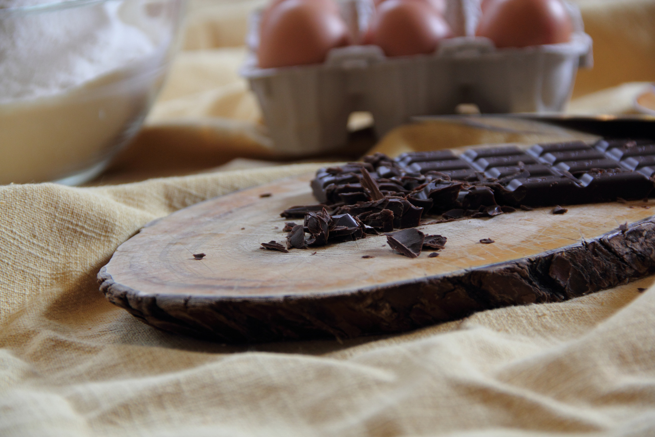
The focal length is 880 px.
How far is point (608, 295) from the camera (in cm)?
34.2
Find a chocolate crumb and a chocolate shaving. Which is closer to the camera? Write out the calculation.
Chocolate crumb: at (406, 242), depth ≈ 34.0 cm
Chocolate shaving: at (302, 210), depth ≈ 38.6 cm
Compare the depths: 34.0 < 38.6
Closer: chocolate crumb
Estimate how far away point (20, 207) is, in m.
0.383
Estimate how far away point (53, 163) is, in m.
0.494
